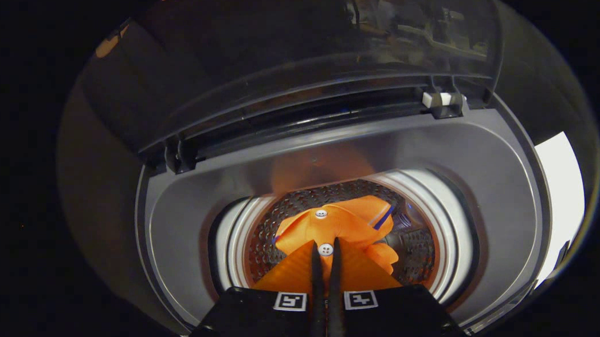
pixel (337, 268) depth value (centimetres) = 9
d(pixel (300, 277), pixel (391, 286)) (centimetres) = 5
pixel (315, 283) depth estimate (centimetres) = 8
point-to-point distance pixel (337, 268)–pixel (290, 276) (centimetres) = 3
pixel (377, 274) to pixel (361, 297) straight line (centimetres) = 3
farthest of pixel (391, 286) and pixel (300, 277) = pixel (300, 277)
